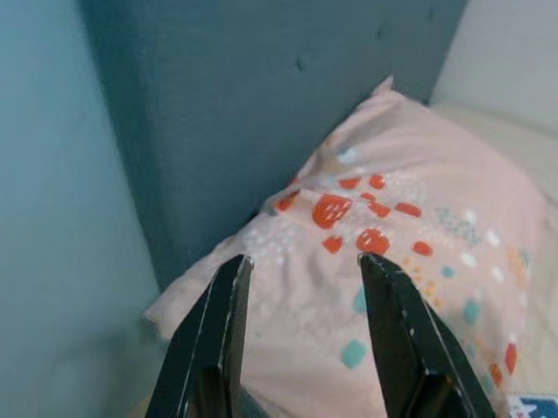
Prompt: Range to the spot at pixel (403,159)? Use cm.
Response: 51.9 centimetres

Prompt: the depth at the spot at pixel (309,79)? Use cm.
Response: 47.9 centimetres

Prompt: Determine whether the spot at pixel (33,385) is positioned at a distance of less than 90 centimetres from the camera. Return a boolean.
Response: true

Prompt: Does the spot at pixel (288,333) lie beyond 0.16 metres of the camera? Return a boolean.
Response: true

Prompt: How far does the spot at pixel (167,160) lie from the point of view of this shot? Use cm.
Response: 35.8 centimetres

